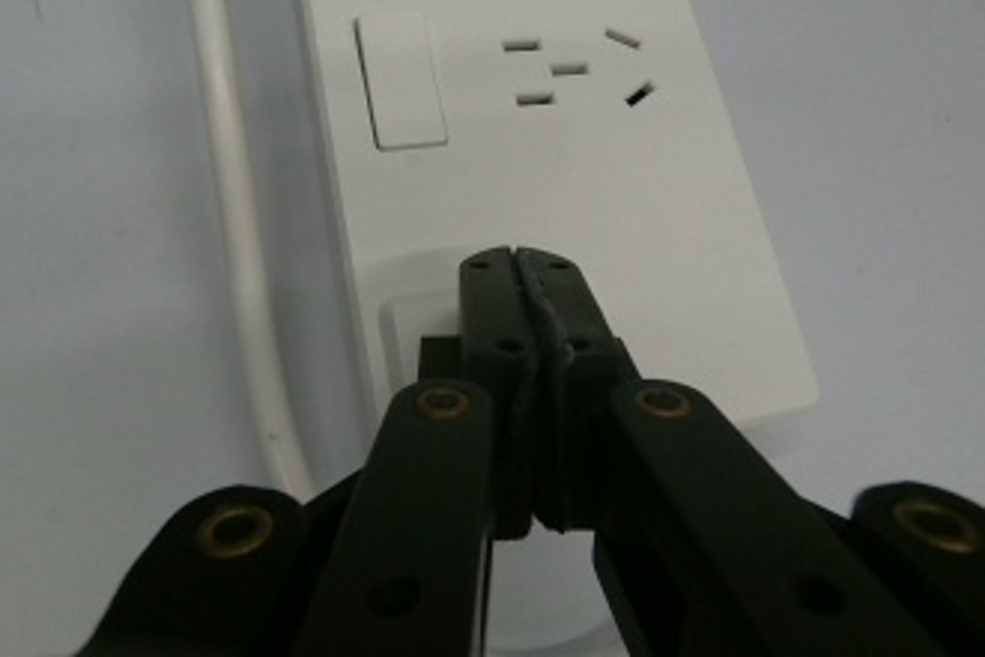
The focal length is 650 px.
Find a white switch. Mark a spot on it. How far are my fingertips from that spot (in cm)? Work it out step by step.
Where the fingertips would meet: pixel (527, 336), depth ~ 11.2 cm
White switch: pixel (395, 55), depth ~ 12.7 cm
Forward = object depth - fingertip depth = 12.7 - 11.2 = 1.5 cm
Right of the fingertips ~ -2.4 cm
Down from the fingertips ~ -5.4 cm
Distance = sqrt(forward**2 + right**2 + down**2) = sqrt(1.5**2 + (-2.4)**2 + (-5.4)**2) = 6.1 cm
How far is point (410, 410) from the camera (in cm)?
7.2
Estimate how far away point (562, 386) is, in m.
0.078
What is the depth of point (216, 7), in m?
0.121
